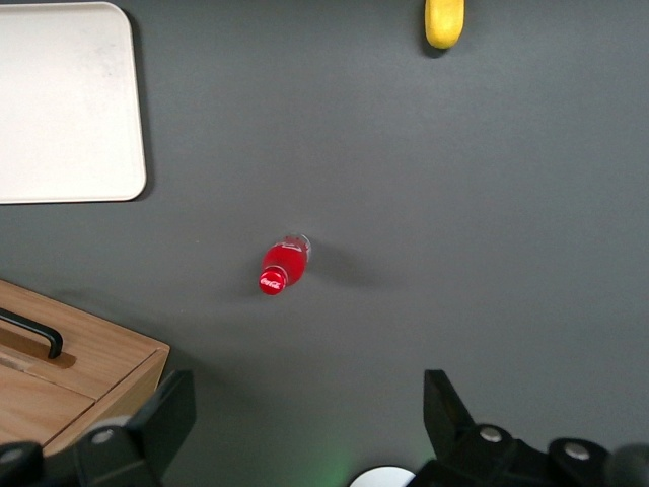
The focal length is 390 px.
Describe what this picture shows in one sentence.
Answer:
A small red bottle lies on a grey surface with a pale tray, a yellow object and a wooden box with a black handle around it, while black gripper fingers show at the bottom edge.
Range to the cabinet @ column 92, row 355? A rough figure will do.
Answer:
That's 54 cm.
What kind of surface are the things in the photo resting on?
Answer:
They are resting on a plain, smooth grey surface.
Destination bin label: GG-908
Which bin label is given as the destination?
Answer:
Bin GG-908
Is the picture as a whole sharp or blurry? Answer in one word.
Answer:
Sharp
